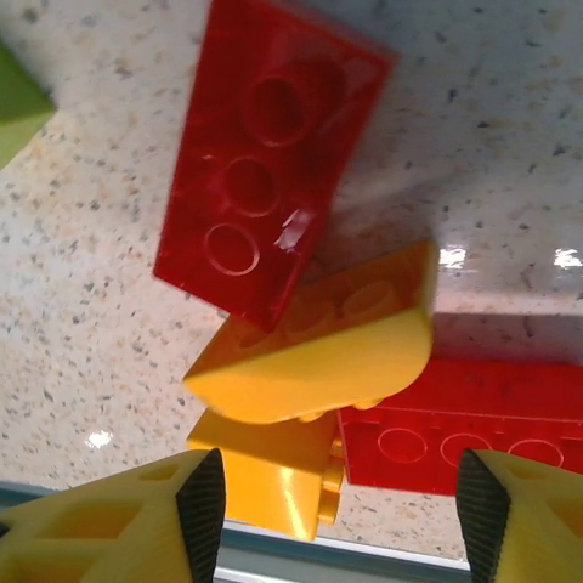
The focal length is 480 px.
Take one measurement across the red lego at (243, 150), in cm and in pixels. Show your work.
Real span ≈ 3.1 cm
Opposite edges: (186, 126), (334, 190)
Apparent span = sqrt((334 - 186)^2 + (190 - 126)^2) = 161 px
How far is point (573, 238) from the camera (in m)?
0.107
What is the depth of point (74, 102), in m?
0.118
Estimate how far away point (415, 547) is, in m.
0.181
